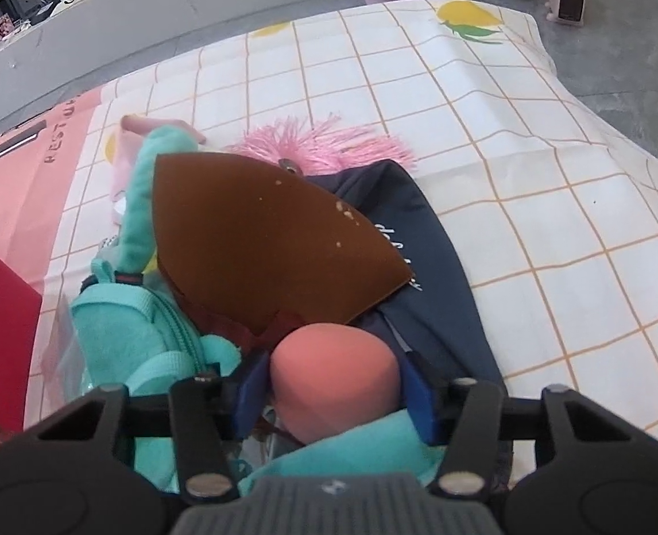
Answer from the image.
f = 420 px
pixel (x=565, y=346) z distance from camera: 7.1 inches
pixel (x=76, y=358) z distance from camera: 9.0 inches
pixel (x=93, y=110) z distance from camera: 14.8 inches
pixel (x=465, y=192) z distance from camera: 9.2 inches
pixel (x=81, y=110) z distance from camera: 15.0 inches
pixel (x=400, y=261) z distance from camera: 7.9 inches
